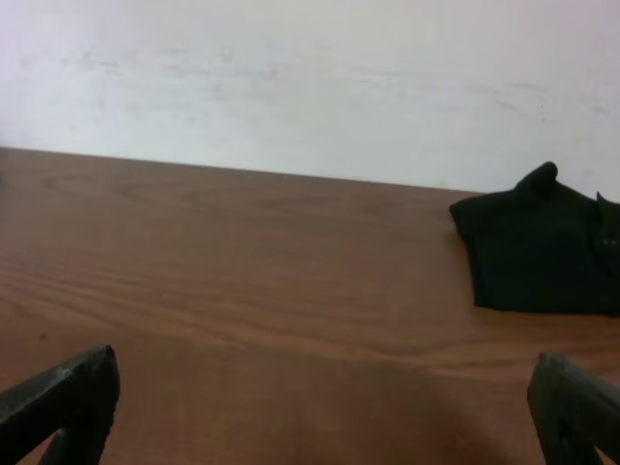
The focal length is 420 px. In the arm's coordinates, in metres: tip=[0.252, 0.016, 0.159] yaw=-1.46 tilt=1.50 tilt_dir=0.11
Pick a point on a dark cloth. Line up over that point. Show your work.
Dark cloth: pixel (574, 253)
Going straight down, the gripper lands: below the picture
Gap right in the picture ≈ 0.241 m
Gap up in the picture ≈ 0.280 m
Picture right, in the arm's axes = (cos(yaw), sin(yaw)) = (cos(-1.46), sin(-1.46)) = (0.111, -0.994)
Picture up, in the arm's axes = (-sin(yaw), cos(yaw)) = (0.994, 0.111)
Move = gap right × picture right + gap up × picture up = 0.241 × (0.111, -0.994) + 0.280 × (0.994, 0.111) = (0.305, -0.208) m
New position = tip + move = (0.252, 0.016) + (0.305, -0.208) = (0.557, -0.192) m
Distance to move = √(0.305² + (-0.208)²) = 0.369 m
Lined up before the move (within 0.02 m)? 0.369 ≥ 0.02, so no
